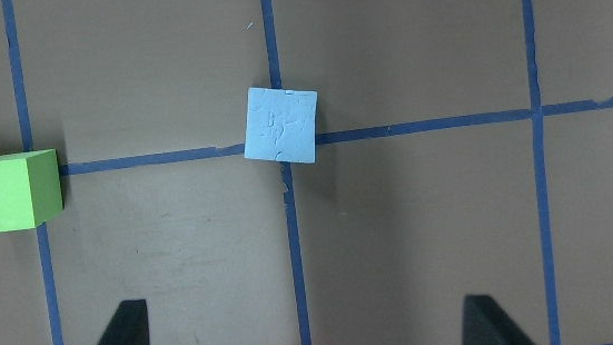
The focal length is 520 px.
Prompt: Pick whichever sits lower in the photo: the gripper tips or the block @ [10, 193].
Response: The gripper tips are lower in the photo.

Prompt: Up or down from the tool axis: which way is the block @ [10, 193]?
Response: Go down.

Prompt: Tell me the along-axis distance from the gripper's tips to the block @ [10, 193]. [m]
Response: About 0.269 m along the axis.

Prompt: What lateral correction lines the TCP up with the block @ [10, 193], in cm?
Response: Maybe 22.6 cm left.

